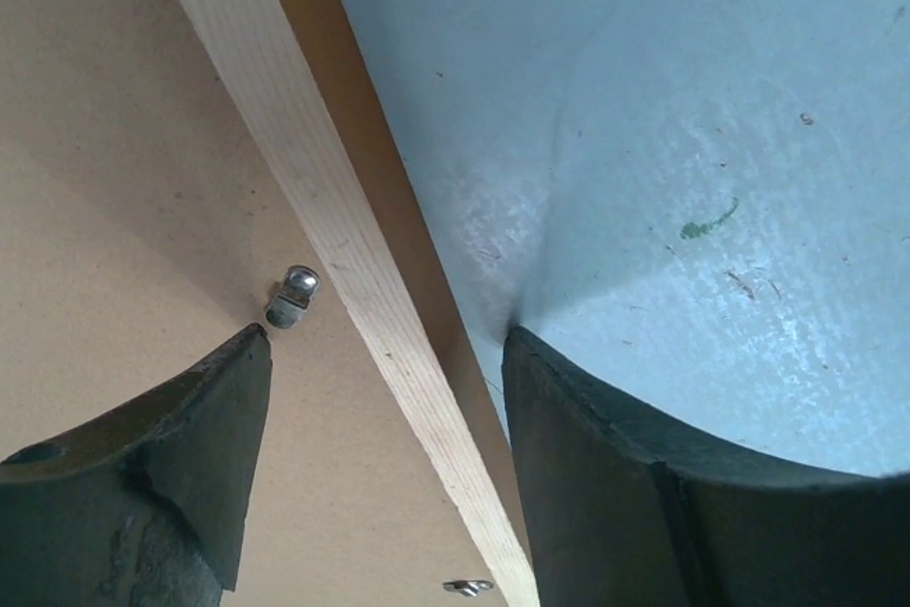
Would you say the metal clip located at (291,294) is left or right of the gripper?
Left, judging by the image.
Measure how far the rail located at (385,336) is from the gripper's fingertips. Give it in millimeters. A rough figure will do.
The rail located at (385,336) is 23 mm away.
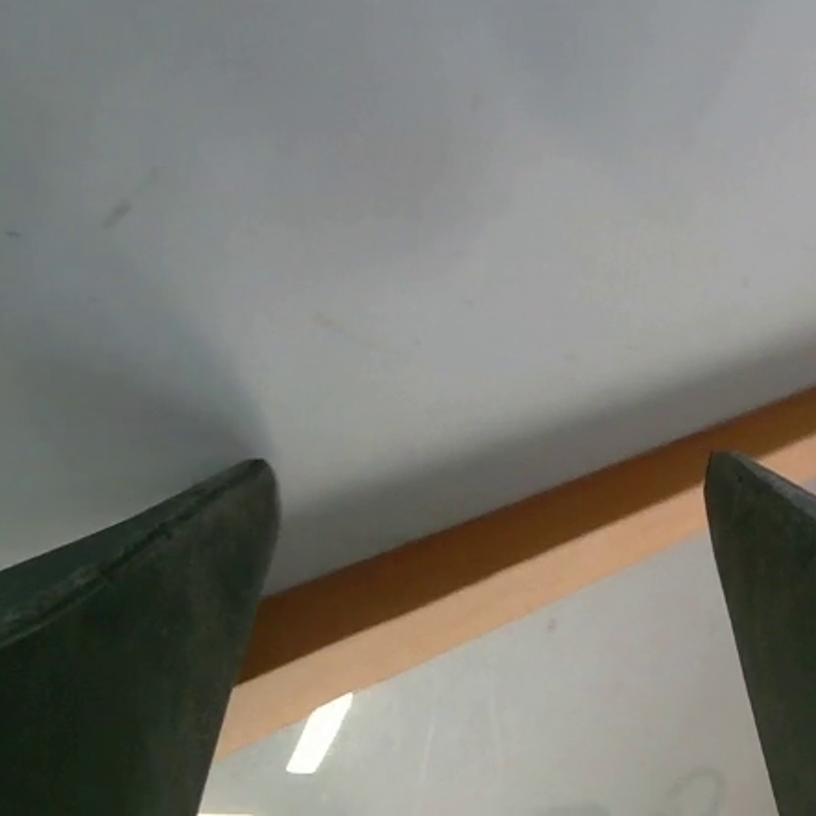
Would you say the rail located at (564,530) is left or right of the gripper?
Right, judging by the image.
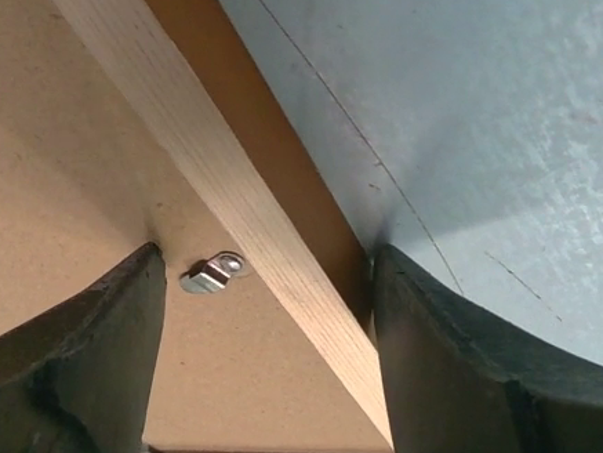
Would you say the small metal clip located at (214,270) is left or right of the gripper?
Left, judging by the image.
